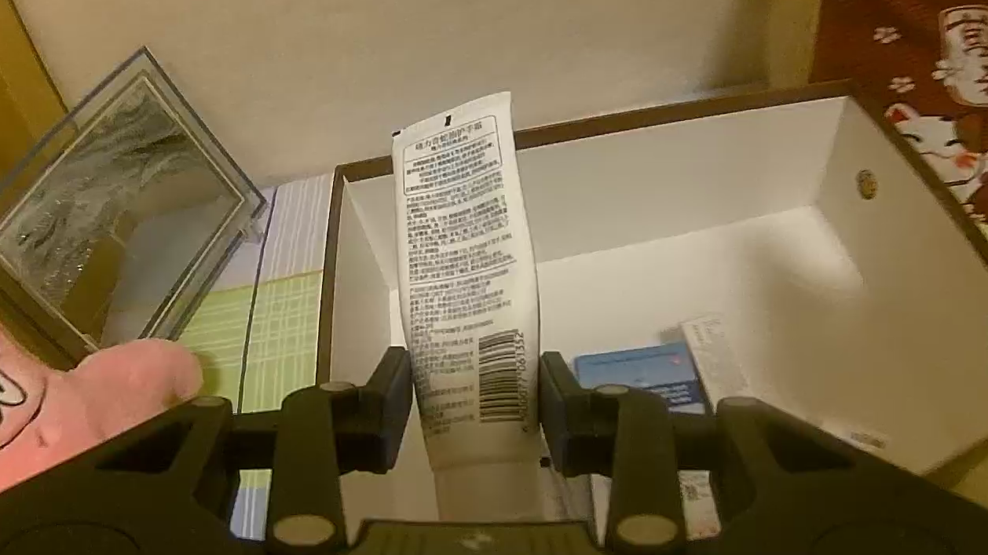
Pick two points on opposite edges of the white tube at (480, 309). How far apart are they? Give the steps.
Physical span ~ 3.8 cm
Edge pixels: (401, 317), (537, 304)
Span in pixels = sqrt((537 - 401)**2 + (317 - 304)**2) = 137 px
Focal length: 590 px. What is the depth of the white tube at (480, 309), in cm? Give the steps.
Depth = focal length * physical span / span in pixels = 590 * 3.8 / 137 = 16.4 cm
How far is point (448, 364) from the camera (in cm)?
15.1
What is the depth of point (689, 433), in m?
0.09
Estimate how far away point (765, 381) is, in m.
0.32
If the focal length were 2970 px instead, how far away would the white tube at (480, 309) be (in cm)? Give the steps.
Depth = focal length * physical span / span in pixels = 2970 * 3.8 / 137 = 82.4 cm
